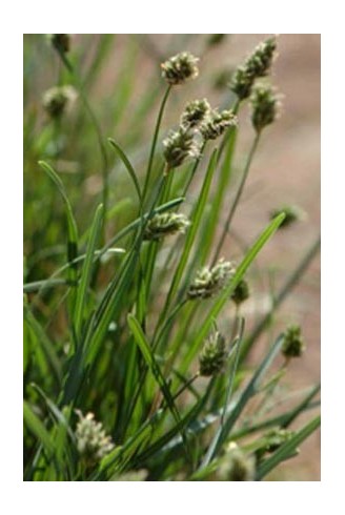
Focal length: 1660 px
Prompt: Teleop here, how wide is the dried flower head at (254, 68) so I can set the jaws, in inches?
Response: ~0.3 in

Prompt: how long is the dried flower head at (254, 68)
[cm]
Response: ~2.3 cm

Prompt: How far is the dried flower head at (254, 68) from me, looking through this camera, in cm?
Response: ~57.0 cm

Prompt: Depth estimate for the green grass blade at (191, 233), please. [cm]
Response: ~57.5 cm

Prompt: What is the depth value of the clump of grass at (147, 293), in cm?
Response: ~58.8 cm

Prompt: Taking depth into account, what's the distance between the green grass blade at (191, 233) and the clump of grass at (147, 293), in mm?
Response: ~29 mm

